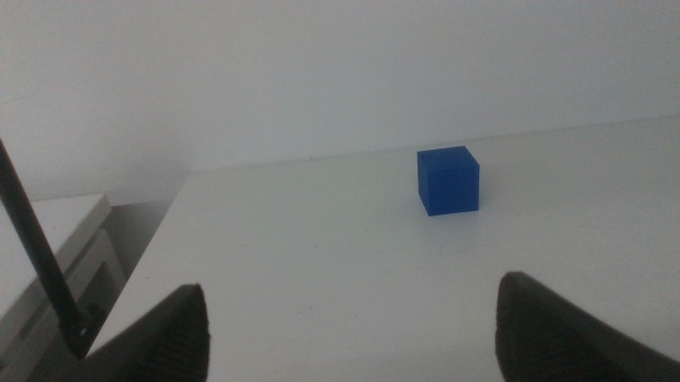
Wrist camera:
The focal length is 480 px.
**To center the gripper on the thin dark rod, go left or right?**
left

**In order to align with the blue cube, should the arm translate left or right?**
right

**Along the approach direction, how far must the gripper still advance to reach the blue cube?**
34.7 cm

**Tell me whether the jaws would still fall short of the thin dark rod once pushed 13 cm along their axis. (yes/no)**
yes

